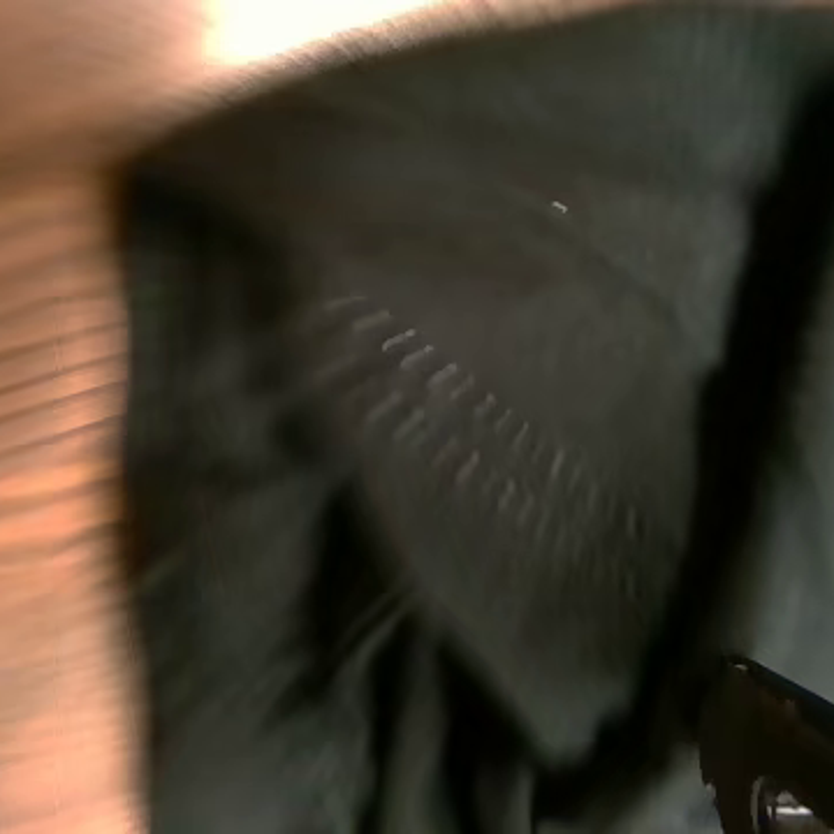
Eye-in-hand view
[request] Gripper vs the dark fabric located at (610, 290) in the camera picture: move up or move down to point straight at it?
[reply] Up, as the camera sees it.
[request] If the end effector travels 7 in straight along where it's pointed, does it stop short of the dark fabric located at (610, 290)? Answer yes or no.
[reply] No
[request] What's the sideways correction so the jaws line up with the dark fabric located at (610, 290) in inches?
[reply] Just about 2 in to the right.
